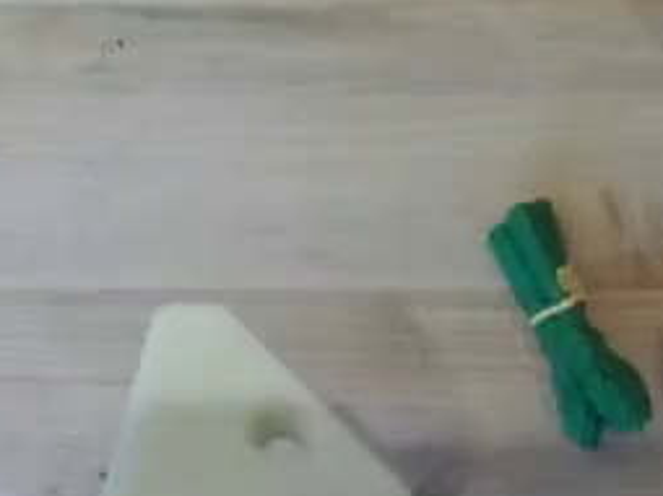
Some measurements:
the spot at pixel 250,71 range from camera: 0.43 meters
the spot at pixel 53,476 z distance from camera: 0.38 meters
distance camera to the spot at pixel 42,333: 0.40 meters
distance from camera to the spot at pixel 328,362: 0.38 meters
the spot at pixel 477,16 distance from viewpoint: 0.42 meters
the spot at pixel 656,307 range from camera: 0.38 meters
